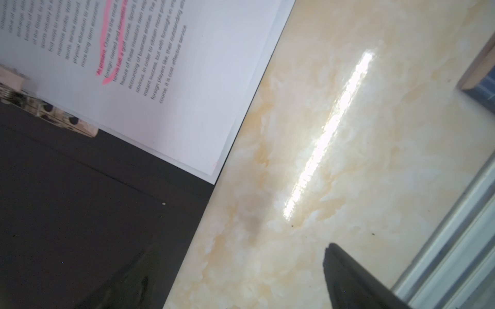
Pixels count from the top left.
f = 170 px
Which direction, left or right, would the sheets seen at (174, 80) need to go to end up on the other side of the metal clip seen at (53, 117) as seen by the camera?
left
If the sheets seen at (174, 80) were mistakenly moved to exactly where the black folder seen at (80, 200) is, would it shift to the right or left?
left
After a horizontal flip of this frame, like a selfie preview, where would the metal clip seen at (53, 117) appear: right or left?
right
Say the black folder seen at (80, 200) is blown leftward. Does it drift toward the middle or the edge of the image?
the edge
